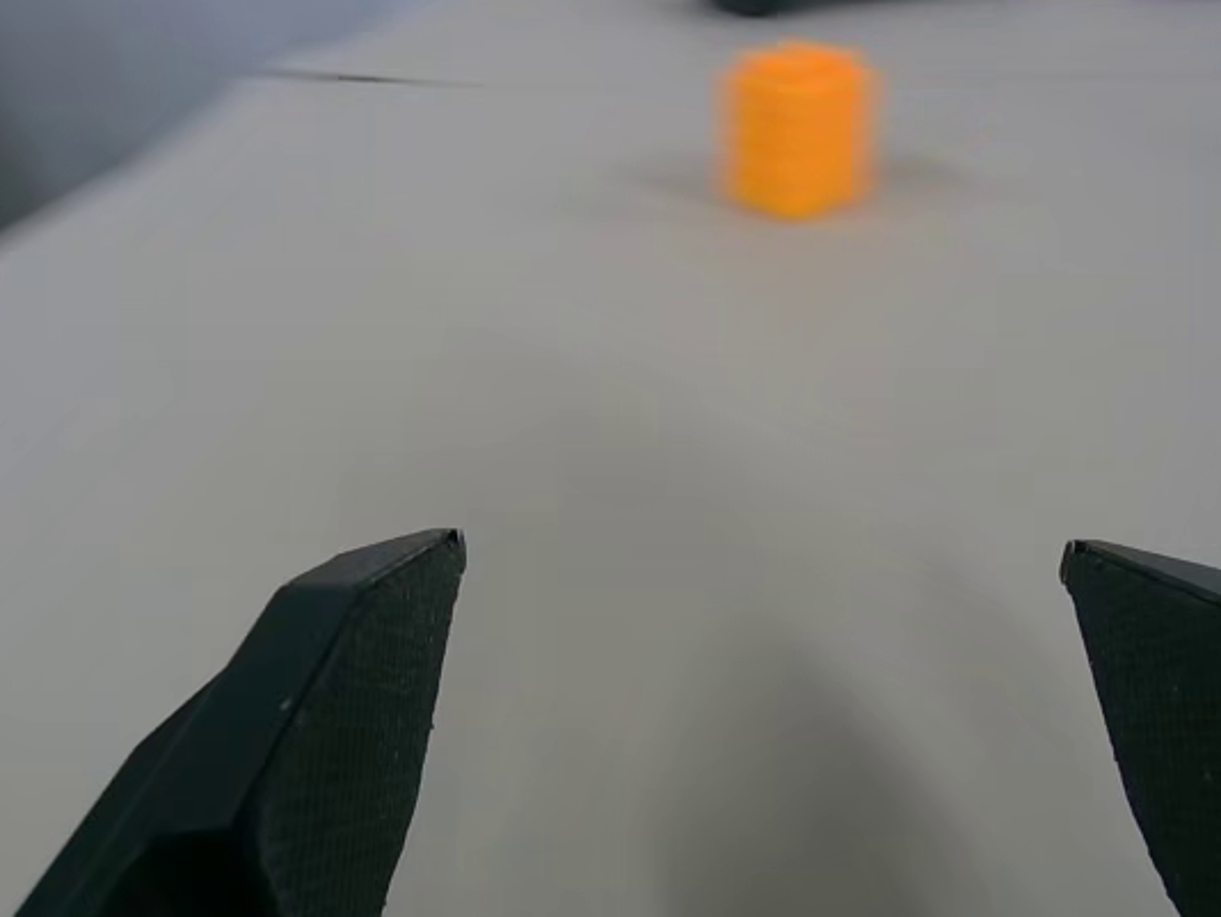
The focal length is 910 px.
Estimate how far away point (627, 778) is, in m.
0.123
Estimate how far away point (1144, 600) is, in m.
0.087
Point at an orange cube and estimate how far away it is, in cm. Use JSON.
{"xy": [796, 124], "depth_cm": 26.2}
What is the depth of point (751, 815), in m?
0.120
